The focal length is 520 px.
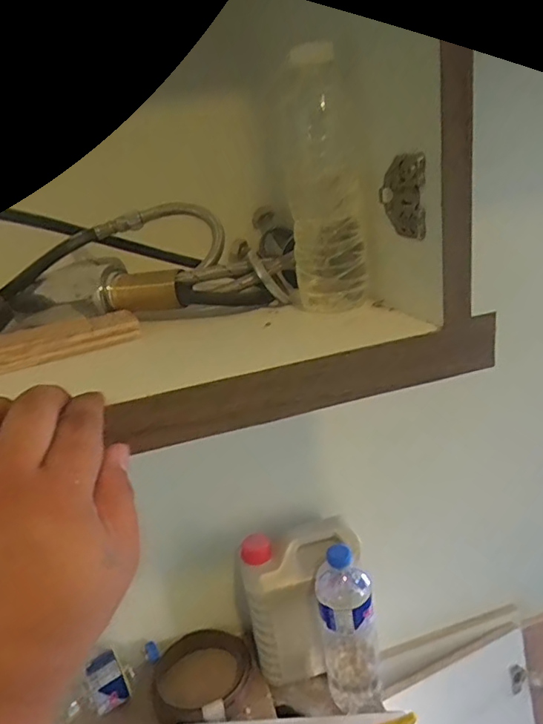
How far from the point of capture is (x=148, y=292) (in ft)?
1.40

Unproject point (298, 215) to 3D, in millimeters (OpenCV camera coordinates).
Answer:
(21, -111, 393)

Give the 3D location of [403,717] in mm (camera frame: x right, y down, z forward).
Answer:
(179, 483, 702)

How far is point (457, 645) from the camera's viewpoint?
3.427 feet

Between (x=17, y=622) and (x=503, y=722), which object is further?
(x=503, y=722)

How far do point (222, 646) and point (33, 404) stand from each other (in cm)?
76.7

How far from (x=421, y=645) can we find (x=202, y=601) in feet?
1.63

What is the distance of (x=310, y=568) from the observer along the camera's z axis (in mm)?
750

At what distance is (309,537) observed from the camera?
0.80 metres

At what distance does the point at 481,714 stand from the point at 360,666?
1.625 feet

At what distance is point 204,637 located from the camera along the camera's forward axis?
2.834 ft

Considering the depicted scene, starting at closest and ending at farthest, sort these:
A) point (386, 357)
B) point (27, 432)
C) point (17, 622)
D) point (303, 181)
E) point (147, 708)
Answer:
point (17, 622)
point (27, 432)
point (386, 357)
point (303, 181)
point (147, 708)

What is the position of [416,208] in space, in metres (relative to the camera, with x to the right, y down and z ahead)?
(0.095, -0.100, 0.338)

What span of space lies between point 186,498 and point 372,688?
403mm

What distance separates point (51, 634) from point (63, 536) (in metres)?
0.04

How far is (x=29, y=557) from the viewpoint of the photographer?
0.677 ft

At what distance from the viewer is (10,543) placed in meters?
0.21

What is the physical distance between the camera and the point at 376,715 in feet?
2.35

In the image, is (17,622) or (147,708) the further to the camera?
(147,708)

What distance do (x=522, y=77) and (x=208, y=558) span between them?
0.82 m

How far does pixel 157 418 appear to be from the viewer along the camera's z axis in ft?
1.01

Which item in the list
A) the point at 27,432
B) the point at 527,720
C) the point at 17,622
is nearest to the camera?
the point at 17,622

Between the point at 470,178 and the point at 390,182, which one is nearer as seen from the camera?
the point at 470,178
